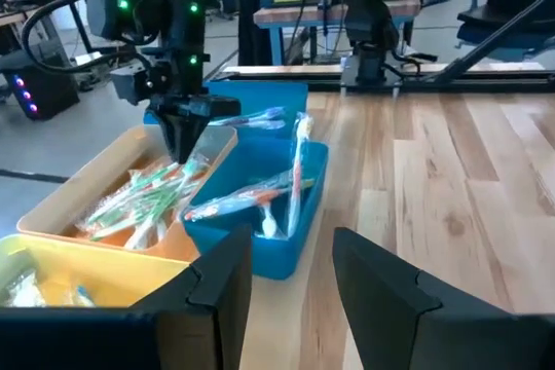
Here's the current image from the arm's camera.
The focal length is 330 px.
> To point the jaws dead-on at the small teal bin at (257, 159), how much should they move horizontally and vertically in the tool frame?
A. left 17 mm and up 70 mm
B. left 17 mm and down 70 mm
B
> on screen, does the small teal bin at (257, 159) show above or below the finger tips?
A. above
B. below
A
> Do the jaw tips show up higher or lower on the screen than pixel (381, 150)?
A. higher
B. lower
B
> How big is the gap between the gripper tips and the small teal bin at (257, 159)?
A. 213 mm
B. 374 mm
B
